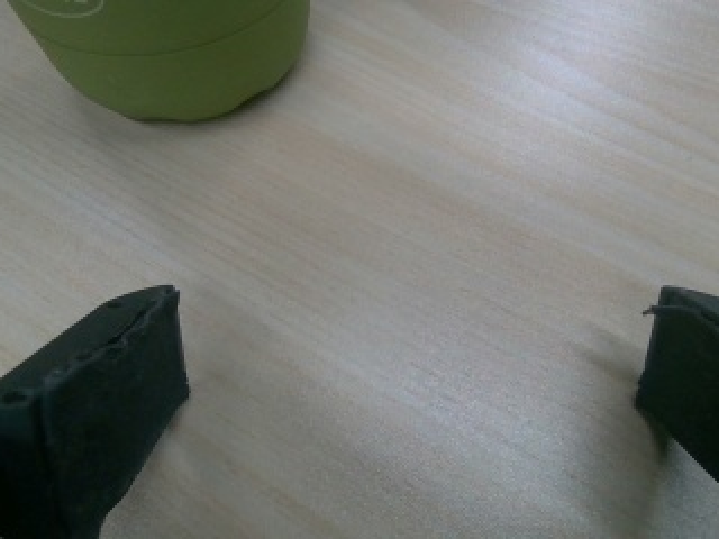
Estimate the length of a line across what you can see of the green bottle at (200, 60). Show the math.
Real size ≈ 5.7 cm
Edges: (50, 60), (295, 60)
Apparent size = 295 - 50 = 245 px
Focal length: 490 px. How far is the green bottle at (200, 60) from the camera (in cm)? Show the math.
Distance from the camera = focal length · real size / apparent size = 490 · 5.7 / 245 = 11.4 cm
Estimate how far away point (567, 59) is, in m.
0.143
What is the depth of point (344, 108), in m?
0.133
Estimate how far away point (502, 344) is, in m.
0.103
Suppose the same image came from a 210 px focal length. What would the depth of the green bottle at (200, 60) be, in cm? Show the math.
Distance from the camera = focal length · real size / apparent size = 210 · 5.7 / 245 = 4.9 cm
